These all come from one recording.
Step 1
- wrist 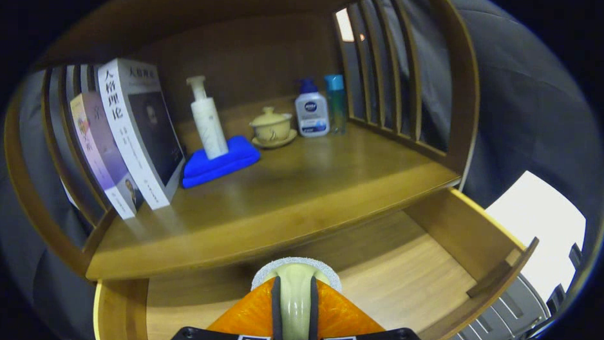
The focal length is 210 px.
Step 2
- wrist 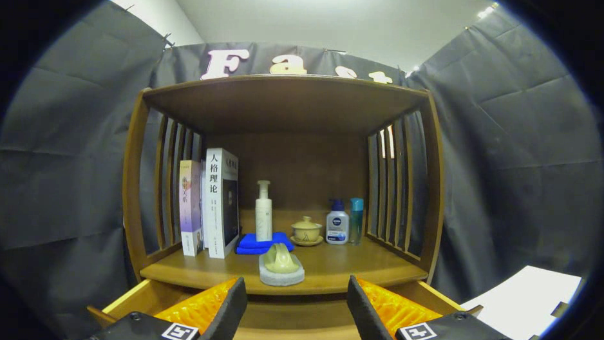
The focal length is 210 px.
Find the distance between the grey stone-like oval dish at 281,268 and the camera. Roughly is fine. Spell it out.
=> Twelve inches
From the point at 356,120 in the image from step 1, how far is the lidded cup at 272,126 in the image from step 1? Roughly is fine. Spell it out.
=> Eight inches
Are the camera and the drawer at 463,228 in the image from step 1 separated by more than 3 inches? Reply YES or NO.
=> YES
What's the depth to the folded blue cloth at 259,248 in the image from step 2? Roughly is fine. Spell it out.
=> Eighteen inches
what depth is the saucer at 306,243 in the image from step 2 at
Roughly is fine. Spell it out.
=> Twenty inches
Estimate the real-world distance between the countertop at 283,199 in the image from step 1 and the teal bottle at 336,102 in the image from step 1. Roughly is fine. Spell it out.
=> Ten inches
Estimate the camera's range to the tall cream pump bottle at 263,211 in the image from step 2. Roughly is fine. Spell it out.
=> Twenty inches
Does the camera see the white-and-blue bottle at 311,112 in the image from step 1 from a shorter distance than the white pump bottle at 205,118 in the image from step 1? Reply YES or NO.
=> NO
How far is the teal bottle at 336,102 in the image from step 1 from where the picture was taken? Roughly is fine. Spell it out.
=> Fifteen inches
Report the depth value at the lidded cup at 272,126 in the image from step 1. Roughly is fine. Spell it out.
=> Fourteen inches
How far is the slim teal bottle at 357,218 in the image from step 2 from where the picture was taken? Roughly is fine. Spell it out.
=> Twenty-one inches
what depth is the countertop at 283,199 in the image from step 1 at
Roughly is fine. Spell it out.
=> Nine inches
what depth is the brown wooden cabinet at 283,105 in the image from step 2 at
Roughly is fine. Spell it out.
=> Eighteen inches
